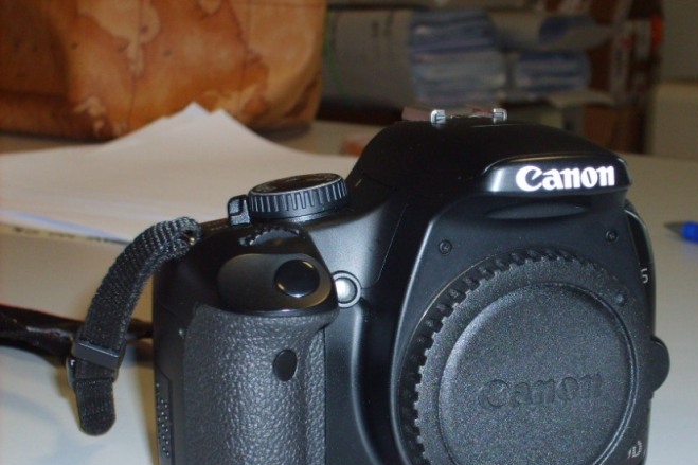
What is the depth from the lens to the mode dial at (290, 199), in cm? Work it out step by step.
Edges: (246, 203), (347, 192)
True size parallel to the image plane ≈ 2.5 cm
Size in pixels = √((347 − 246)² + (203 − 192)²) = 102 px
Focal length ≈ 1490 px
Distance = focal length × true size ÷ size in pixels = 1490 × 2.5 ÷ 102 = 36.5 cm
